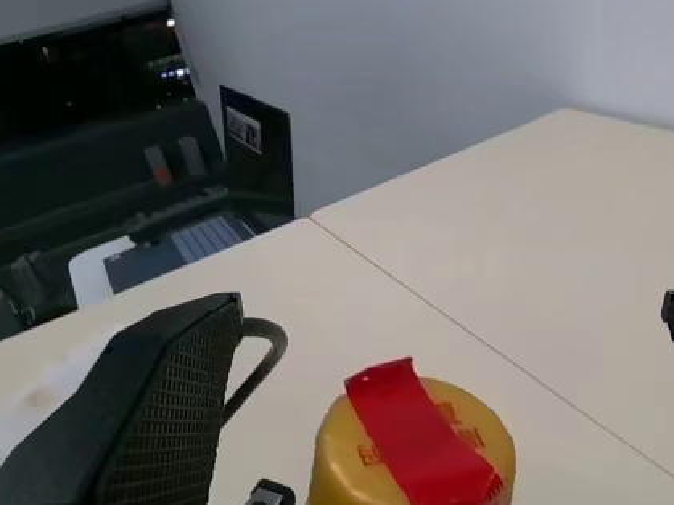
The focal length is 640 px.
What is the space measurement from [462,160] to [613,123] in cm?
19.7

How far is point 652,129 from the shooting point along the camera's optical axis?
73.1 cm

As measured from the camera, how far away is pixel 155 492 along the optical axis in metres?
0.070

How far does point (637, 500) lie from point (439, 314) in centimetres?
21.9

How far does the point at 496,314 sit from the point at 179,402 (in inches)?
17.13

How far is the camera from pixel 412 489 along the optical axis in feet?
0.264

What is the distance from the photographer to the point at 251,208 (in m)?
1.046

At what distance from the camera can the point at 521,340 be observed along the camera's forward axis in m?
0.452

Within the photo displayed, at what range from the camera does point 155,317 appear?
0.286 feet

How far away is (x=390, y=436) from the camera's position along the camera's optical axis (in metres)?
0.088

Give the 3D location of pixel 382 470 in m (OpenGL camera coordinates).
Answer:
(0.006, -0.029, -0.084)

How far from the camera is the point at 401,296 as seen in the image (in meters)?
0.541

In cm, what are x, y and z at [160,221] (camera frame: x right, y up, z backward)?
(-30.3, 5.3, -112.2)

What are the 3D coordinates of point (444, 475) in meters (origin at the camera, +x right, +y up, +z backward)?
(0.014, -0.029, -0.081)

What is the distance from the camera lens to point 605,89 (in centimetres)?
79.1

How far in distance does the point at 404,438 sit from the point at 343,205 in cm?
67.0
